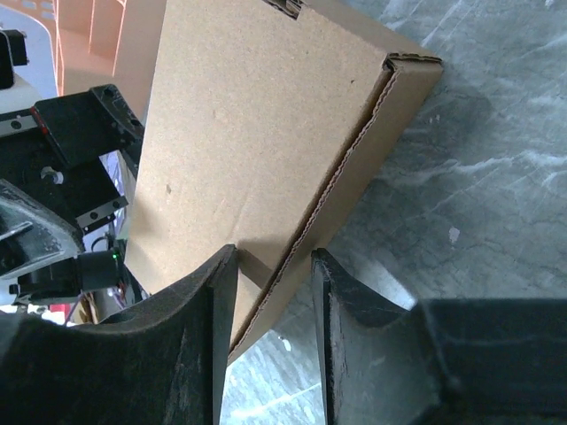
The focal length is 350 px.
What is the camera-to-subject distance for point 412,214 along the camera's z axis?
0.139 m

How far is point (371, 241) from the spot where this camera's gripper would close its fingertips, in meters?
0.040

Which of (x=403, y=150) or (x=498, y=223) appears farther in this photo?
(x=403, y=150)

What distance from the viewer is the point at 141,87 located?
40.5 centimetres

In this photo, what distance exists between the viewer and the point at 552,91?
0.099 metres

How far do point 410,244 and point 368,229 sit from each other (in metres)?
0.022

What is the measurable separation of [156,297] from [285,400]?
6.55 inches

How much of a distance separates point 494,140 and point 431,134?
0.075 feet

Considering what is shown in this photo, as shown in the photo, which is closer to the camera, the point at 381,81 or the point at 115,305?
the point at 381,81

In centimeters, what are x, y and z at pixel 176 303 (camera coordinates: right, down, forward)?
(-2.8, 2.3, 8.4)

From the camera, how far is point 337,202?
13.1 cm

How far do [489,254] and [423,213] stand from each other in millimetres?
28

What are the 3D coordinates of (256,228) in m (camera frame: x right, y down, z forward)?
(-0.013, 0.007, 0.136)

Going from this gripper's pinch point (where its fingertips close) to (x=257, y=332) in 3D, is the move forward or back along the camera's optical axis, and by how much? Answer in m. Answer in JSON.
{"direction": "forward", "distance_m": 0.028}

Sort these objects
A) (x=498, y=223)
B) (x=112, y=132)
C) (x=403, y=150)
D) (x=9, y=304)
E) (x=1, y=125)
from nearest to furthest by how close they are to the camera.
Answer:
(x=498, y=223)
(x=403, y=150)
(x=1, y=125)
(x=112, y=132)
(x=9, y=304)

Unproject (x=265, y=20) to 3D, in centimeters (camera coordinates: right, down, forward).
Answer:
(-0.8, -6.0, 11.0)

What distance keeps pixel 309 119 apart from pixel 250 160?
31 millimetres

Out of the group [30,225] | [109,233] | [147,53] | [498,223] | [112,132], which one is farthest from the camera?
[109,233]

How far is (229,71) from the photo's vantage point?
124mm

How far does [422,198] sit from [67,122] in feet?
0.840

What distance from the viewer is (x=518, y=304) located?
35 millimetres

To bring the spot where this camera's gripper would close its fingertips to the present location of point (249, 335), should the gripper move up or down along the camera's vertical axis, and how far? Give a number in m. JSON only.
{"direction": "down", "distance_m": 0.042}

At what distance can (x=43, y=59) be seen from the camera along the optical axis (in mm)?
596

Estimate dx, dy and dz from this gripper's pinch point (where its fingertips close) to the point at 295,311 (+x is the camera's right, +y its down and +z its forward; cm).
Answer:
(0.6, 4.3, 5.6)

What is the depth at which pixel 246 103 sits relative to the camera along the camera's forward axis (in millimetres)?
123

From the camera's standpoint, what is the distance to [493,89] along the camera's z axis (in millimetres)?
112

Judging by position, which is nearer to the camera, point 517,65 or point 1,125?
point 517,65
